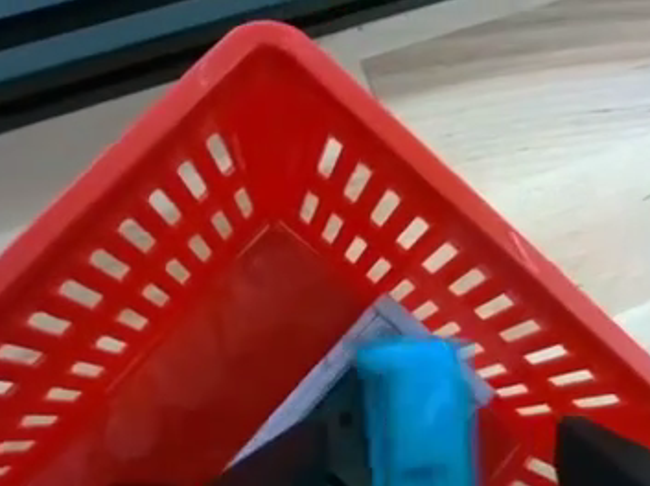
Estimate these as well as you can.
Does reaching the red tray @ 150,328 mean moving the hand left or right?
Left.
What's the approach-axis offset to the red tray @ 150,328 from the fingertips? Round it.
3cm.
